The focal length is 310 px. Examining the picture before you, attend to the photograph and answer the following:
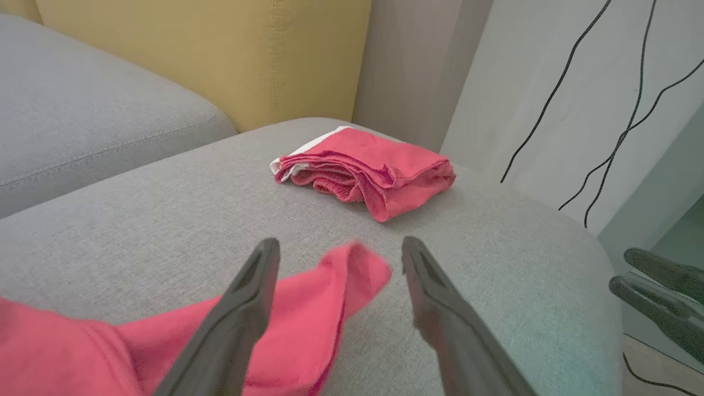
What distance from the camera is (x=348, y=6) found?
25.10 inches

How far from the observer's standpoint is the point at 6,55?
584 millimetres

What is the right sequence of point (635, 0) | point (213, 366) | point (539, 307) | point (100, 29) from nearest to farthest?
point (213, 366), point (539, 307), point (635, 0), point (100, 29)

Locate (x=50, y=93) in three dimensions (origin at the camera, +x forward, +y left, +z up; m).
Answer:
(0.465, 0.472, 0.165)

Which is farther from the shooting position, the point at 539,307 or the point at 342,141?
the point at 342,141

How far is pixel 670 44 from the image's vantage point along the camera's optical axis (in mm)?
676

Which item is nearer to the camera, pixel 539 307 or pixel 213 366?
pixel 213 366

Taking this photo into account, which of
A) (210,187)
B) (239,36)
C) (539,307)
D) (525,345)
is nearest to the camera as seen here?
(525,345)

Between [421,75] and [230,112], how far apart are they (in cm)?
42.7

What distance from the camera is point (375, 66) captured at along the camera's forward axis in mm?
773

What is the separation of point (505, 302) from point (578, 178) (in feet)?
2.679

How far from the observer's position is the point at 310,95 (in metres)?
0.653

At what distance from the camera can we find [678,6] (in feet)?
2.127

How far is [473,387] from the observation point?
0.059 m

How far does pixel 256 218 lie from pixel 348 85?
1.840ft

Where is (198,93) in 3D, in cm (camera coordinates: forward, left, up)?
(66.6, 32.7, 22.3)

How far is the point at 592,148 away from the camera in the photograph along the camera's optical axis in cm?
84.0

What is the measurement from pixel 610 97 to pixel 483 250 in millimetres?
751

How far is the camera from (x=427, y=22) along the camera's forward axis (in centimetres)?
68.2

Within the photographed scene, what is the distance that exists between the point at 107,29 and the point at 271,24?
1.864 feet

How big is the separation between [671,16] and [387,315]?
2.982 feet

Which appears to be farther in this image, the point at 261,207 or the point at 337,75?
the point at 337,75

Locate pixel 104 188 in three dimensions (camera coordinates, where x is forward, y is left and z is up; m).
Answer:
(0.298, 0.246, 0.010)
